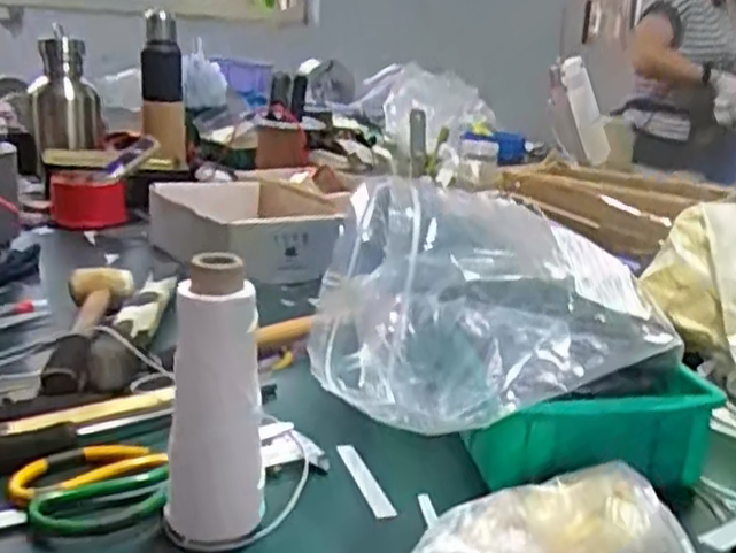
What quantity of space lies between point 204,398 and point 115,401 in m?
0.182

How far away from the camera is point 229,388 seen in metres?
0.514

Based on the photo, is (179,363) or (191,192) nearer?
(179,363)

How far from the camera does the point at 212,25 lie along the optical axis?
7.491 ft

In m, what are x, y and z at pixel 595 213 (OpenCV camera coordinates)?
(0.275, -0.077, 1.028)

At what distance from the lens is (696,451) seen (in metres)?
0.614

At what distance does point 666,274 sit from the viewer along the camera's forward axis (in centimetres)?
82.8

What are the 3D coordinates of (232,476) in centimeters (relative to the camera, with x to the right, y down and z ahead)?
(-8.1, 12.1, 52.8)

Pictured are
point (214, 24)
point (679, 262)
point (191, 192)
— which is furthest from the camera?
point (214, 24)

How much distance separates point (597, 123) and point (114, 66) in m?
1.427

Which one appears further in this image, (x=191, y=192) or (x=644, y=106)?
(x=644, y=106)

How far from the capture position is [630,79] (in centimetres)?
205.6

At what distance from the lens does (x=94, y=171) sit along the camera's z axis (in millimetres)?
1351

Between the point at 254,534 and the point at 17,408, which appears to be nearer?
the point at 254,534

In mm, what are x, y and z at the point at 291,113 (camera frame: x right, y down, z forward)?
(-127, -271, 1440)

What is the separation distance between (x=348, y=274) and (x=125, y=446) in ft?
0.681

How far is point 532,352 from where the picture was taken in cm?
60.9

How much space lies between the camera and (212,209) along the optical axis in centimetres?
122.0

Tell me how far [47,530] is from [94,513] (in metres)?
0.028

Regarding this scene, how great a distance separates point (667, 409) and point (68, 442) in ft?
1.385

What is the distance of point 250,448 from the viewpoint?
0.524m

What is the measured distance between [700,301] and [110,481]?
553 millimetres

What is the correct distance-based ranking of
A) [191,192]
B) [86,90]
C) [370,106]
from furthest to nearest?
[370,106]
[86,90]
[191,192]
